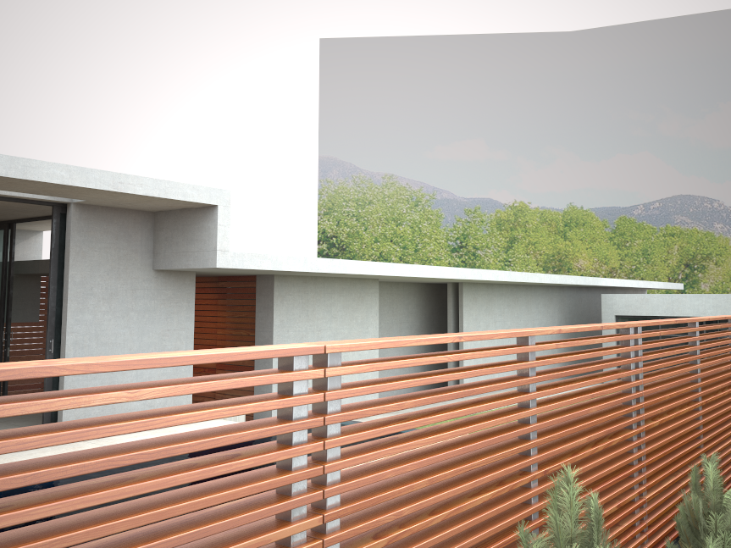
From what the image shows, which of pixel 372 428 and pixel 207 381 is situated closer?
pixel 207 381

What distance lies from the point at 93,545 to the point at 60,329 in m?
9.47

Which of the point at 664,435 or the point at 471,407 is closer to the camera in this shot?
the point at 471,407

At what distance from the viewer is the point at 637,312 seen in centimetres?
2278

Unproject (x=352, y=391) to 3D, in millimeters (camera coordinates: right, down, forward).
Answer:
(-48, 445, 2875)

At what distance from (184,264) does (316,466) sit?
29.8 ft

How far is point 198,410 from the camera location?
2.31 metres

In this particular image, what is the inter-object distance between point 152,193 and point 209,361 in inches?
324

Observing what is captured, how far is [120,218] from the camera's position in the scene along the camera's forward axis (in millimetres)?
11405

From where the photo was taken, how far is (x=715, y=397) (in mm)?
7429

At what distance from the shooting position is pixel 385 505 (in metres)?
3.18

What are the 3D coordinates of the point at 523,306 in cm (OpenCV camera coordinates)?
(470, 95, 2245)

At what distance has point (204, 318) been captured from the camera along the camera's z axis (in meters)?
15.7

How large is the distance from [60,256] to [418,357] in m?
8.92

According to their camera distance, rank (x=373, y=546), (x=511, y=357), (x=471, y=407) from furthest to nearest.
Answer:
(x=511, y=357)
(x=471, y=407)
(x=373, y=546)

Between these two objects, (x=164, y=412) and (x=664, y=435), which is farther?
(x=664, y=435)

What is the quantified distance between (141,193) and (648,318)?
17386mm

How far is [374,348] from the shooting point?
2991 mm

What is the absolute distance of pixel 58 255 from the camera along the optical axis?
1081 centimetres

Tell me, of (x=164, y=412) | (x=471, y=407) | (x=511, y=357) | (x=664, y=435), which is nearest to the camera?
(x=164, y=412)

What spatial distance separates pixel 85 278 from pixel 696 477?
906 centimetres

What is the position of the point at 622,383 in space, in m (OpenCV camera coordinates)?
(1.85, 0.78, 5.44)

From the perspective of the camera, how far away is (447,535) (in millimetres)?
3397
